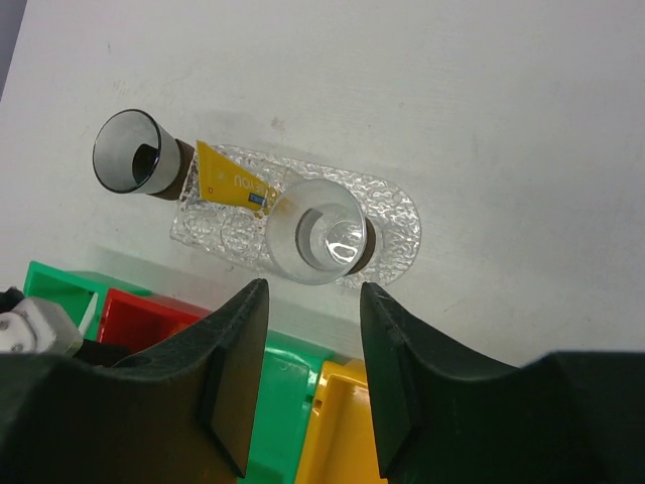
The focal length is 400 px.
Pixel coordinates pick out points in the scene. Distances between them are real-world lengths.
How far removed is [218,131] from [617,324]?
45.0 centimetres

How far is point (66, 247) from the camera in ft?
1.765

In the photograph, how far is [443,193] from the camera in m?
0.388

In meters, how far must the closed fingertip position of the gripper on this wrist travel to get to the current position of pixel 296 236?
0.207

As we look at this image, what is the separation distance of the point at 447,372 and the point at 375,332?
0.048 meters

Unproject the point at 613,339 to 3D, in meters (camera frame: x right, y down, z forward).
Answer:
(0.248, 0.084, 0.332)

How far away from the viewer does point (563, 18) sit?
0.369 metres

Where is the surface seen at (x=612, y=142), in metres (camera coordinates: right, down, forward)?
(0.258, -0.087, 0.347)

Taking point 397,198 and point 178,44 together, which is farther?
point 178,44

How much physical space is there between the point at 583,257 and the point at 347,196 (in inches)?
8.63

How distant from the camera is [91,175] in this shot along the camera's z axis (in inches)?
21.09

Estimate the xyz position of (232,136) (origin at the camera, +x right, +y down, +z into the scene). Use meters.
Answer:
(-0.105, -0.123, 0.471)

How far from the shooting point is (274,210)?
1.052ft

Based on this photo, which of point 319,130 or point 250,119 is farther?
point 250,119

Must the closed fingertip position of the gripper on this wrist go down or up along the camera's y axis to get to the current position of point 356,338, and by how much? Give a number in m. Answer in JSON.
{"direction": "down", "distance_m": 0.080}

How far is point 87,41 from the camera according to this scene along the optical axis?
56.3 centimetres

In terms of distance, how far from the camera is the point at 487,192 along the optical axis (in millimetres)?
376

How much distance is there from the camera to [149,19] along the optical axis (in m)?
0.530

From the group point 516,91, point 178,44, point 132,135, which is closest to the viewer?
point 516,91

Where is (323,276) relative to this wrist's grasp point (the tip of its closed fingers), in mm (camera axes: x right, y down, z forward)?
(5, 10, 169)

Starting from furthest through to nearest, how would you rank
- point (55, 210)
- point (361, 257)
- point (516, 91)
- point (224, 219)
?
point (55, 210) → point (224, 219) → point (516, 91) → point (361, 257)

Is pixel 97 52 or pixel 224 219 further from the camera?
pixel 97 52

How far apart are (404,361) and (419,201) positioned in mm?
334

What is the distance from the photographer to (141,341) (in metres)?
0.451

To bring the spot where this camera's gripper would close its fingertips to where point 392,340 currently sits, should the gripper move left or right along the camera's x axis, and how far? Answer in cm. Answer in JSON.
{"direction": "right", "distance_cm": 1.9}

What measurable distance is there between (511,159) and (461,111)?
6.9 centimetres

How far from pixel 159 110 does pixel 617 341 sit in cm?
55.3
